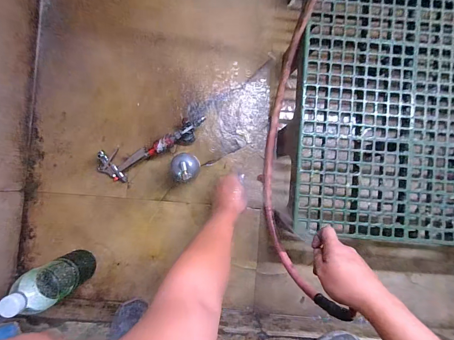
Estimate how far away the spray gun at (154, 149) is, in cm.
65.5
